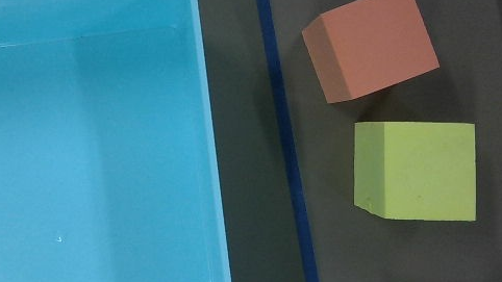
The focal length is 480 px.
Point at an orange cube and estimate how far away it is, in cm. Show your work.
Pixel: (370, 44)
Opposite edges: (313, 65), (423, 24)
Size in pixels = sqrt((423 - 313)^2 + (65 - 24)^2) = 117 px
True size: about 8.0 cm
Depth = focal length * true size / size in pixels = 480 * 8.0 / 117 = 32.8 cm
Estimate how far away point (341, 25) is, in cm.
32.2
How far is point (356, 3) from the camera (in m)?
0.32
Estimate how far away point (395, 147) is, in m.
0.32
